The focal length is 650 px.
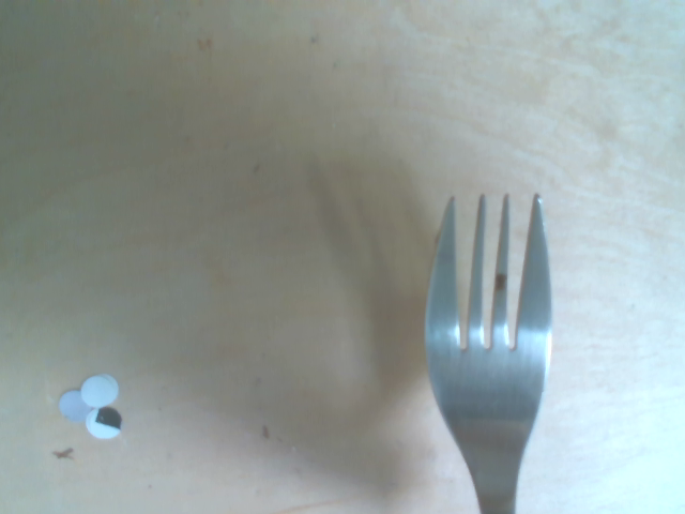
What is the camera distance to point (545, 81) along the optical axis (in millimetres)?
168

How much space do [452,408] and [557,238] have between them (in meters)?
0.059

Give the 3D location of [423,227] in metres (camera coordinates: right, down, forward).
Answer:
(0.021, -0.008, 0.169)

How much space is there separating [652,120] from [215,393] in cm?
13.4

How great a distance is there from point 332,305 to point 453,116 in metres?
0.058

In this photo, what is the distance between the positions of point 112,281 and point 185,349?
2.5 cm

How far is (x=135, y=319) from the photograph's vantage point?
16.7cm

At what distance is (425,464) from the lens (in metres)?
0.174

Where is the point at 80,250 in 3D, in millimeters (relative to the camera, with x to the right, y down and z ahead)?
(-66, -2, 165)

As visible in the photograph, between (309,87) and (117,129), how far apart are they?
0.162 feet

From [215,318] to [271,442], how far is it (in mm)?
36

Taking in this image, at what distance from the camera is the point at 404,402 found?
0.566ft

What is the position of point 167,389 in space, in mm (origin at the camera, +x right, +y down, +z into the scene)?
(-45, 34, 169)

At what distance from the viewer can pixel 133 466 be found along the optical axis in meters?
0.170

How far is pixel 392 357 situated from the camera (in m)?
0.171

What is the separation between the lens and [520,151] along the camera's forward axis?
0.554ft

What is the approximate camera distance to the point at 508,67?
0.548ft

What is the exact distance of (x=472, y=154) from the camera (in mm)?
168
